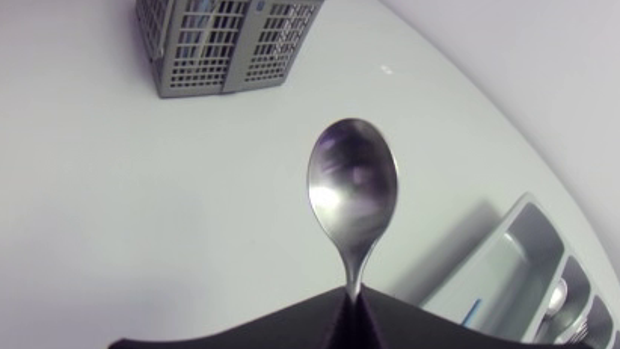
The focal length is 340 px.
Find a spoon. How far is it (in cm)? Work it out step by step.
Pixel: (352, 169)
Endpoints: (352, 120), (352, 301)
Size in the image = 301 - 120 = 181 px
Real size ≈ 5.3 cm
Depth = focal length × real size / size in the image = 340 × 5.3 / 181 = 10.0 cm
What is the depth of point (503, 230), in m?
0.309
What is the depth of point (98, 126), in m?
0.227
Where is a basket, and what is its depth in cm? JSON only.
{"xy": [225, 33], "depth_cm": 25.5}
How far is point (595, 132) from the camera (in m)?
0.563
